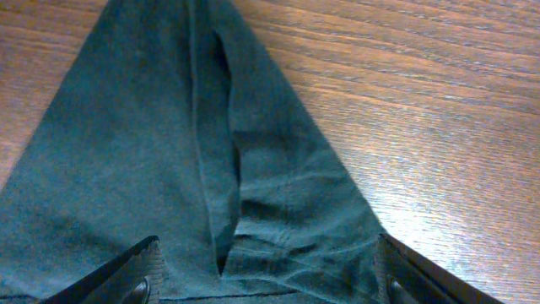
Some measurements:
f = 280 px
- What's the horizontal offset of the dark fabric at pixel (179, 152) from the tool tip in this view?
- Probably 1.8 inches to the left.
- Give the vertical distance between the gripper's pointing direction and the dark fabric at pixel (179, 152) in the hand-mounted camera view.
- The dark fabric at pixel (179, 152) is 0.5 inches up.
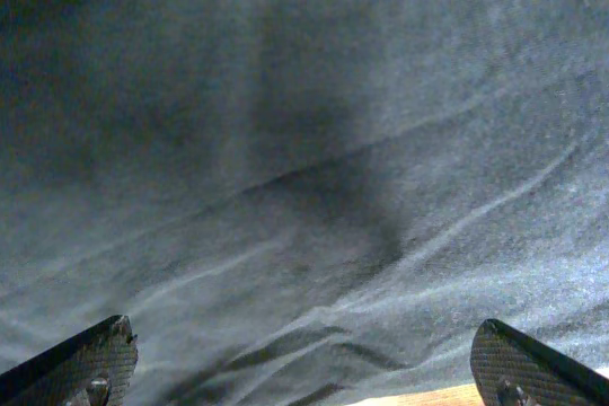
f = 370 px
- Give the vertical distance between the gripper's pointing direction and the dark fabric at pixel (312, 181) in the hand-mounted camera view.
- The dark fabric at pixel (312, 181) is 1.0 inches up.
